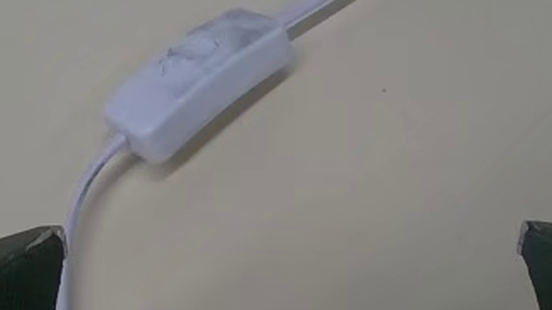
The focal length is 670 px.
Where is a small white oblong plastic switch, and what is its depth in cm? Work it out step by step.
Position in the image: (175, 97)
Opposite edges: (125, 136), (276, 20)
Apparent span = sqrt((276 - 125)**2 + (136 - 20)**2) = 190 px
True span ~ 5.8 cm
Distance from the camera = focal length * true span / apparent span = 670 * 5.8 / 190 = 20.5 cm
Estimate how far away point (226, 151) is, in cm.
20.0
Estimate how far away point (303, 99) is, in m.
0.208
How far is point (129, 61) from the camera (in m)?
0.225
